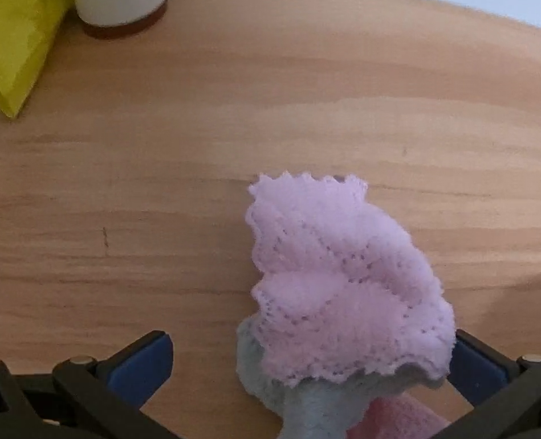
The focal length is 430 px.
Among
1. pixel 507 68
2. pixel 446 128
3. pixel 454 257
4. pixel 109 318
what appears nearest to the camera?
pixel 109 318

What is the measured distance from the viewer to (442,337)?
10.8 cm

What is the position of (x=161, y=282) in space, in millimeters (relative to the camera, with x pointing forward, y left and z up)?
(193, 50, -28)

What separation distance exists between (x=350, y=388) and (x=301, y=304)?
0.028 meters

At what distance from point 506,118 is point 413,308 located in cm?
21.0

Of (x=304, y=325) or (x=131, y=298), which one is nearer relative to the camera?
(x=304, y=325)

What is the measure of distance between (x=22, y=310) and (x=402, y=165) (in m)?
0.211

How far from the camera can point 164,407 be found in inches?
6.60

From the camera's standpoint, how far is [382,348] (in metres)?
0.108

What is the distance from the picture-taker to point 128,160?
221mm

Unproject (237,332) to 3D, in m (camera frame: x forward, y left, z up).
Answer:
(0.169, 0.014, -0.045)

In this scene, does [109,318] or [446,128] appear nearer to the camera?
[109,318]

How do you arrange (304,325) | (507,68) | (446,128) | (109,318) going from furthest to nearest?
(507,68) → (446,128) → (109,318) → (304,325)

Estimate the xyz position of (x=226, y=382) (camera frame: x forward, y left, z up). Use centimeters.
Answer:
(17.5, 2.0, -6.9)

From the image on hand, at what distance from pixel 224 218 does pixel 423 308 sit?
0.119 metres

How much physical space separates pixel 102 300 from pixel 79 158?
0.082m

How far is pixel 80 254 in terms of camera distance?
19.6 centimetres

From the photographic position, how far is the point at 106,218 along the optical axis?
206 mm

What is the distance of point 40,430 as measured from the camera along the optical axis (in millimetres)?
63

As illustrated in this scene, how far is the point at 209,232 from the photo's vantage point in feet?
0.678

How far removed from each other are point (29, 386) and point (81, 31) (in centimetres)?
25.6

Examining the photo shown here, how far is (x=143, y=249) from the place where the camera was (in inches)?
7.88
